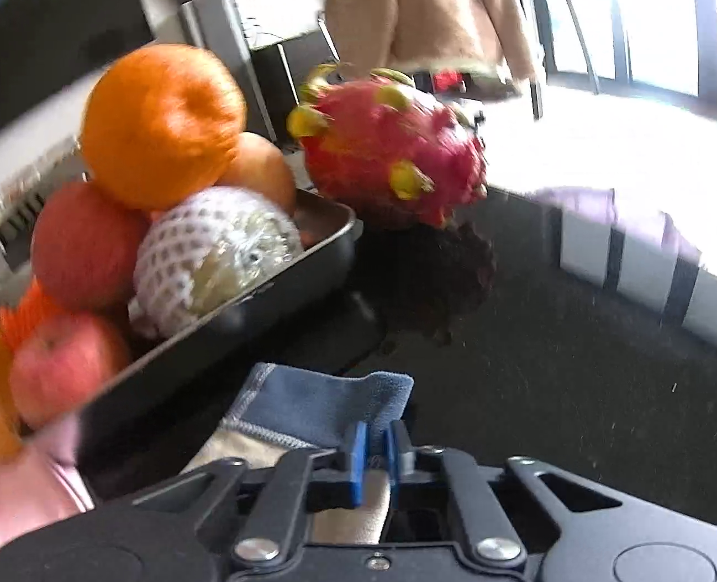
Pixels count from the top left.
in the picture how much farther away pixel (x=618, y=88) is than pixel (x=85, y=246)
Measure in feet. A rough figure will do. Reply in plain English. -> Subtracting the depth of pixel (x=85, y=246) from that of pixel (x=618, y=88) gives 5 ft.
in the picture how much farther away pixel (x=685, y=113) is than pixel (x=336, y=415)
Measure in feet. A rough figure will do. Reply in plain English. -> Subtracting the depth of pixel (x=336, y=415) from that of pixel (x=685, y=113) gives 4 ft.
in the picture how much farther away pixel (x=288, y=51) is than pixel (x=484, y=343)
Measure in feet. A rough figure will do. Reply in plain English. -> Subtracting the depth of pixel (x=484, y=343) from that of pixel (x=288, y=51) gives 5 ft.
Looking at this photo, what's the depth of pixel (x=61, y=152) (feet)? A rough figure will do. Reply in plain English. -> In this image, the depth of pixel (x=61, y=152) is roughly 5 ft.
